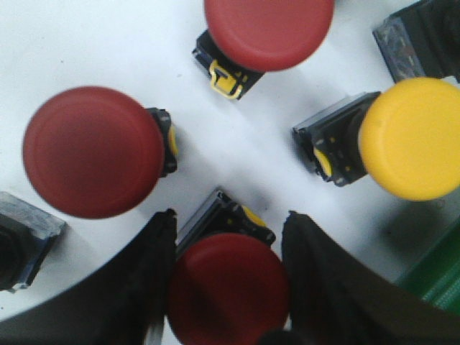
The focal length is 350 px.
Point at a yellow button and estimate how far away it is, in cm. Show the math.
Location: (410, 133)
Edges: (409, 79), (409, 199)
Span in the image = 199 - 79 = 120 px
Physical span ~ 3.8 cm
Depth = focal length * physical span / span in the image = 350 * 3.8 / 120 = 11.1 cm
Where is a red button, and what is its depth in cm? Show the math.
Location: (93, 152)
Edges: (44, 104), (141, 200)
Span in the image = sqrt((141 - 44)**2 + (200 - 104)**2) = 136 px
Physical span ~ 3.8 cm
Depth = focal length * physical span / span in the image = 350 * 3.8 / 136 = 9.8 cm
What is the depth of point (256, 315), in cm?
10.1
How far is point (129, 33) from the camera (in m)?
0.171
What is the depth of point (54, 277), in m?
0.176
